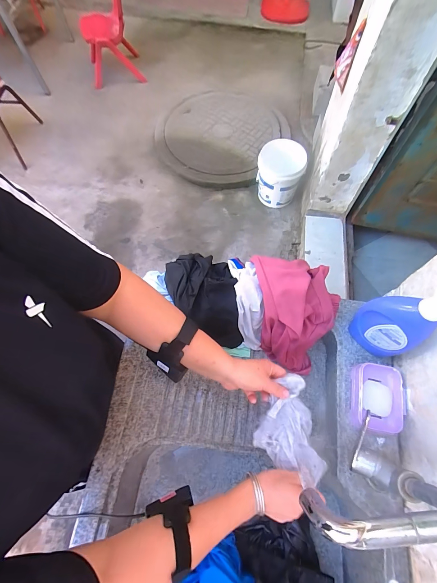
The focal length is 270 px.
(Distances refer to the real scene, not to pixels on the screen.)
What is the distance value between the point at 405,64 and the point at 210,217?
1086mm

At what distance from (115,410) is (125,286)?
26.3cm

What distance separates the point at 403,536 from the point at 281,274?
39.3 cm

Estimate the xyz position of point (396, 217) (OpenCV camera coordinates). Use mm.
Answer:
(935, -366, 1419)

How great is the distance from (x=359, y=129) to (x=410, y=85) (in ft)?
0.636

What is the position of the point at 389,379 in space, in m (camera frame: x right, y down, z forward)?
(0.332, 0.174, 0.479)

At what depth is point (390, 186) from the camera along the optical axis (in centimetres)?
126.7

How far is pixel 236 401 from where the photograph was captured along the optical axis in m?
0.533

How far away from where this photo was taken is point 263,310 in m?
0.516

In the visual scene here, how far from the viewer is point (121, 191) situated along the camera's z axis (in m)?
1.966

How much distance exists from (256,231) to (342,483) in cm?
149.5

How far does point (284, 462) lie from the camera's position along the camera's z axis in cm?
40.8

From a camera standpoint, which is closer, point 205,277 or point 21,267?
point 21,267

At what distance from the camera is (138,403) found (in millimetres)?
491

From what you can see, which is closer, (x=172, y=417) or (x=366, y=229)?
(x=172, y=417)

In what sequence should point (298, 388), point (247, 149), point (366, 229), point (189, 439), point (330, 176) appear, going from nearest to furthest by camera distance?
point (298, 388)
point (189, 439)
point (330, 176)
point (366, 229)
point (247, 149)

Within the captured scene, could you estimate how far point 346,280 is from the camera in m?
1.387

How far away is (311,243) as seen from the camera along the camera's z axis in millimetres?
1547

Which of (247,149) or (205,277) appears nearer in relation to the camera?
(205,277)

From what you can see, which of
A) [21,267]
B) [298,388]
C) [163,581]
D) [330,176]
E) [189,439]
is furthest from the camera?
[330,176]

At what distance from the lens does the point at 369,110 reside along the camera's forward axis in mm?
1082

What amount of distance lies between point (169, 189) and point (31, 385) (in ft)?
6.048

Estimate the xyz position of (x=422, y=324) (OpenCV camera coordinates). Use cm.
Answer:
(32.3, 5.6, 40.2)
